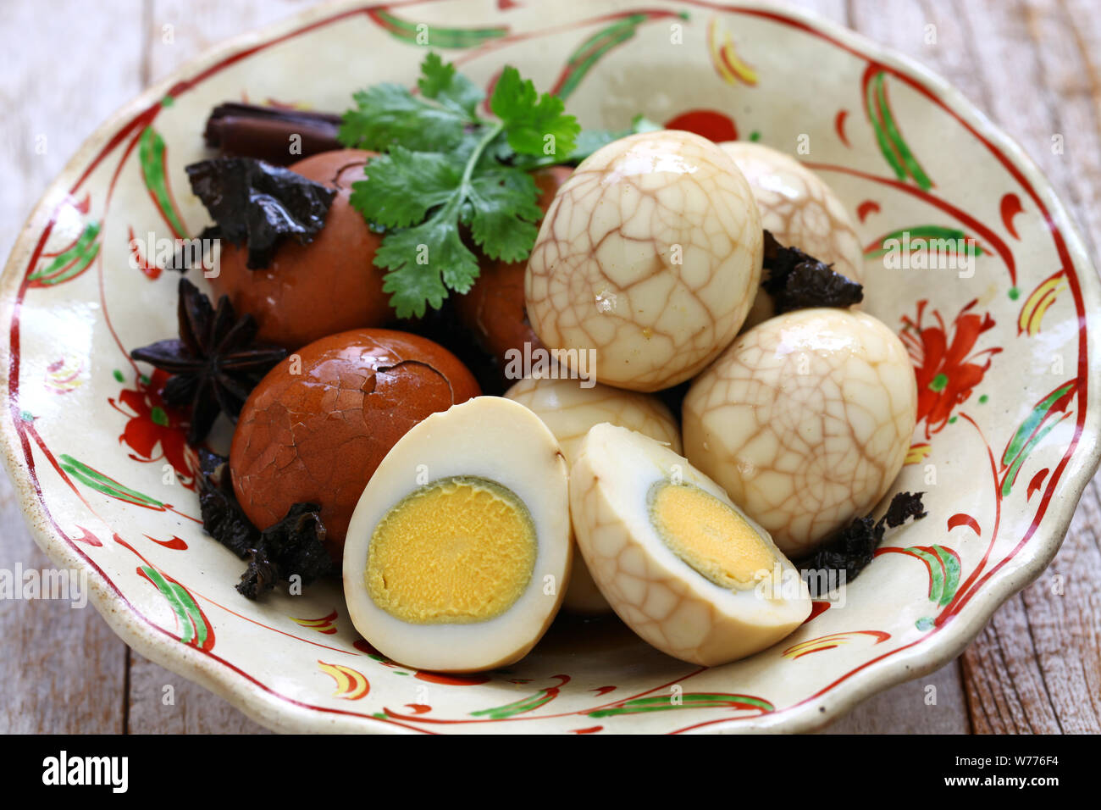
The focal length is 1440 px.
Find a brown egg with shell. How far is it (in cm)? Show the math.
Location: (314, 268)
Opposite edges: (270, 341), (373, 153)
Span in the image = sqrt((373 - 270)**2 + (341 - 153)**2) = 214 px
Physical span ~ 4.6 cm
Depth = focal length * physical span / span in the image = 1440 * 4.6 / 214 = 31.0 cm
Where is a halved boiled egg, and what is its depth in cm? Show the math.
Location: (462, 540)
Opposite edges: (417, 666), (511, 402)
Span in the image = sqrt((511 - 417)**2 + (666 - 402)**2) = 280 px
Physical span ~ 5.3 cm
Depth = focal length * physical span / span in the image = 1440 * 5.3 / 280 = 27.3 cm
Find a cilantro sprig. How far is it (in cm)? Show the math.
Location: (451, 176)
Opposite edges: (390, 300), (506, 69)
Span in the image = sqrt((506 - 390)**2 + (300 - 69)**2) = 258 px
Physical span ~ 5.6 cm
Depth = focal length * physical span / span in the image = 1440 * 5.6 / 258 = 31.3 cm
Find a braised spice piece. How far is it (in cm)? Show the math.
Location: (209, 360)
Opposite edges: (191, 283), (209, 431)
Span in the image = sqrt((209 - 191)**2 + (431 - 283)**2) = 149 px
Physical span ~ 3.2 cm
Depth = focal length * physical span / span in the image = 1440 * 3.2 / 149 = 30.9 cm
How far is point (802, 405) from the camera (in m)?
0.279
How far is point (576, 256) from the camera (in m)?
0.282
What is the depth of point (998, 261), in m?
0.308
